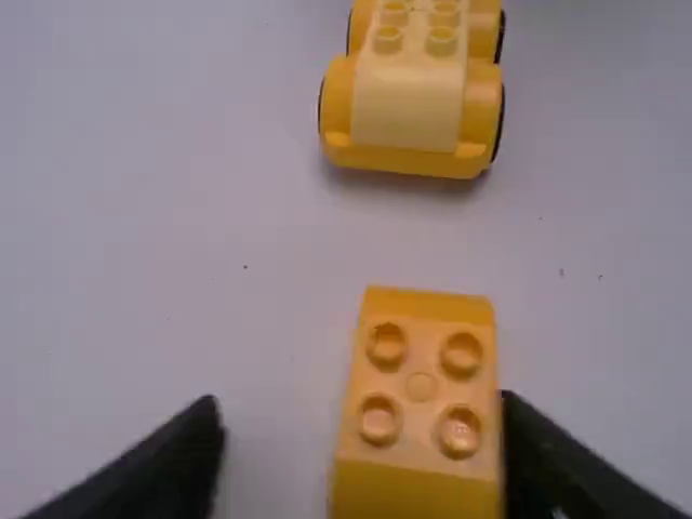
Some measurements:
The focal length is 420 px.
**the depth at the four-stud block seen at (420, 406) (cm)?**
8.5 cm

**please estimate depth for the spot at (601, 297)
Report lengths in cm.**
12.0 cm

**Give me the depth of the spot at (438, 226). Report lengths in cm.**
13.7 cm

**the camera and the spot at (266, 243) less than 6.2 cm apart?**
No

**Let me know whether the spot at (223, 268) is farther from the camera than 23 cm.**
No

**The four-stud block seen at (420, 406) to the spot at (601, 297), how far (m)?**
0.070 m

